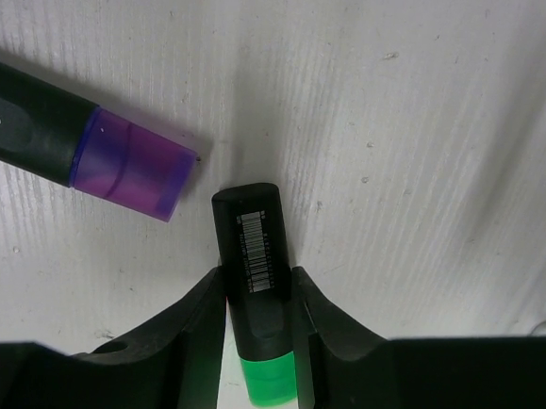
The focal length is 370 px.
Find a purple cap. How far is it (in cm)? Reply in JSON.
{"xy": [129, 167], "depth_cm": 11.1}
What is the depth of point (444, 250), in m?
0.16
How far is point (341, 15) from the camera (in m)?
0.11
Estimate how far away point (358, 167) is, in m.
0.14
